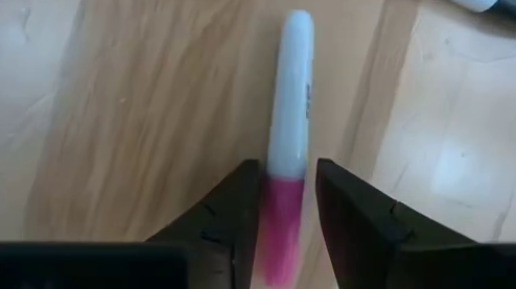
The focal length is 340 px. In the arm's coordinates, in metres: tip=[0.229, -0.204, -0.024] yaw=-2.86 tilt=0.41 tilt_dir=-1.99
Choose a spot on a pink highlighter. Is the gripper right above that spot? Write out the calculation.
Pink highlighter: at (289, 127)
Where the gripper would land: (289, 176)
Error right in the image: about -0.006 m
Error up in the image: about 0.016 m
Image right, in the arm's axes = (cos(yaw), sin(yaw)) = (cos(-2.86), sin(-2.86)) = (-0.961, -0.278)
Image up, in the arm's axes = (-sin(yaw), cos(yaw)) = (0.278, -0.961)
Move = error right * image right + error up * image up = -0.006 * (-0.961, -0.278) + 0.016 * (0.278, -0.961) = (0.010, -0.014) m
Target = tip + move = (0.229, -0.204) + (0.010, -0.014) = (0.239, -0.218) m
Distance to move = sqrt(0.010^2 + (-0.014)^2) = 0.017 m
Lined up (within 0.02 m)? 0.017 < 0.02, so yes
